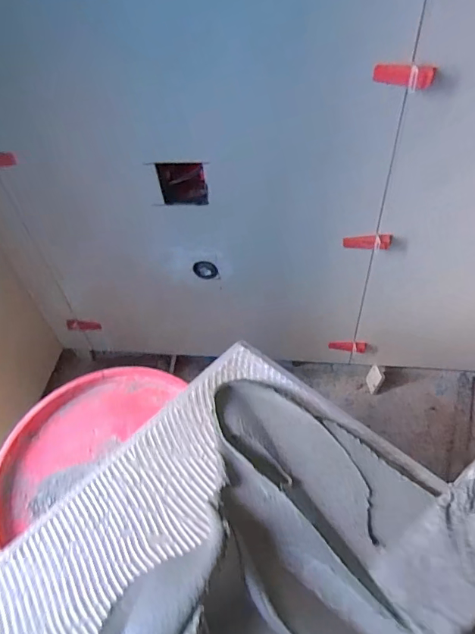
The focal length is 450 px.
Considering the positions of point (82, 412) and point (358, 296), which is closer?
point (82, 412)

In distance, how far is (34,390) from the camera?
3.033ft

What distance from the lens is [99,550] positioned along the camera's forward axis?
498 mm

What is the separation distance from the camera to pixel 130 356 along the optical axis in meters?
1.09

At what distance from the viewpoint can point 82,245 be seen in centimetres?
88.0

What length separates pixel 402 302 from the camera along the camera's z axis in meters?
0.81

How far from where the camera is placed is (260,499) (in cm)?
50.9

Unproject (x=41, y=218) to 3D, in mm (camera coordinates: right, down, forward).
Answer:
(-362, -180, 830)

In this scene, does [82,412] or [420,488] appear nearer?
[420,488]

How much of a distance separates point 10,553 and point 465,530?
0.49m

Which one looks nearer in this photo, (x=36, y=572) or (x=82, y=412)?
(x=36, y=572)

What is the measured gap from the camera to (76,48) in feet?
2.04

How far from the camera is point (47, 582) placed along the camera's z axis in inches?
18.83

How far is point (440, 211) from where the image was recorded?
67.2cm

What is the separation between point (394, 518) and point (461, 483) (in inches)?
3.17

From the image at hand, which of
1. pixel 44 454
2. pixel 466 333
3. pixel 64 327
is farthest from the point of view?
pixel 64 327

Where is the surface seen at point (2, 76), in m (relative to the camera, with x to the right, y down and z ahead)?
(-0.332, -0.338, 0.643)

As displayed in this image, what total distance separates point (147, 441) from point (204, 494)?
0.11m

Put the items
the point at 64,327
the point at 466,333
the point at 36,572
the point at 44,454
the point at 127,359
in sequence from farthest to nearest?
1. the point at 127,359
2. the point at 64,327
3. the point at 466,333
4. the point at 44,454
5. the point at 36,572

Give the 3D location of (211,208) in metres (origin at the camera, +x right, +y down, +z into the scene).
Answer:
(-0.042, -0.173, 0.726)

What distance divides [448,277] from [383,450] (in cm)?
35.2

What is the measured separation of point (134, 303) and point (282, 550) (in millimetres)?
625

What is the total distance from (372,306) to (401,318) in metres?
0.06
